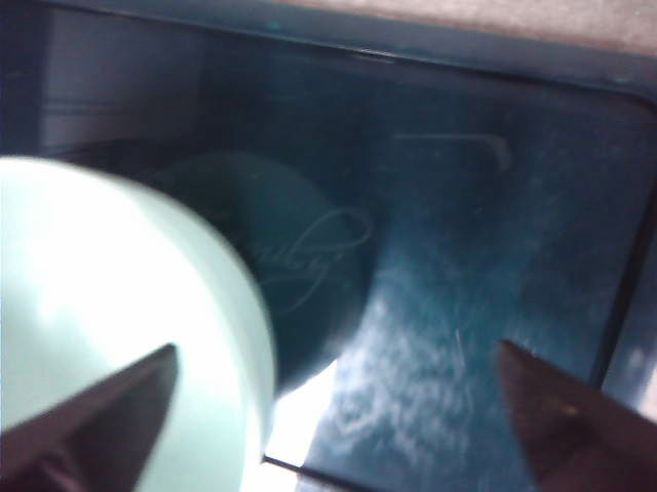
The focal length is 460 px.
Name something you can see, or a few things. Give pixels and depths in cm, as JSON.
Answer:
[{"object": "bowl", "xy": [124, 309], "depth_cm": 16.1}]

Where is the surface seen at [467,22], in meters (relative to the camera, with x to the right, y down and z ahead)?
(0.037, -0.064, 0.132)

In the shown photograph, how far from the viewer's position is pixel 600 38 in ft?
0.413

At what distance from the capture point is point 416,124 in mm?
140

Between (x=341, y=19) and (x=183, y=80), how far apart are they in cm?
5.6

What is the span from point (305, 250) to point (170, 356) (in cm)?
5.5

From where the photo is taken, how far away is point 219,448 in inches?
5.70

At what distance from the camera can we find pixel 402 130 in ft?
0.464

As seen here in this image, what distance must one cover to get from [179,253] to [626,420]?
92 millimetres

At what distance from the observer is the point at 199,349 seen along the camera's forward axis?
15.6cm

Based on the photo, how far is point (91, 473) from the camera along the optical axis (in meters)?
0.087

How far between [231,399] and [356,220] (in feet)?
0.231

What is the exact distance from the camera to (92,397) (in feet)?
0.301

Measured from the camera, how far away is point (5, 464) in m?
0.070

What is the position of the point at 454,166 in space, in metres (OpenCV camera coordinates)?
(0.035, -0.024, 0.140)

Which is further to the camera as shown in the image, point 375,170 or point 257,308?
point 375,170

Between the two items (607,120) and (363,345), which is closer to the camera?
(607,120)

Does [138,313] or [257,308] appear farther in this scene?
[138,313]
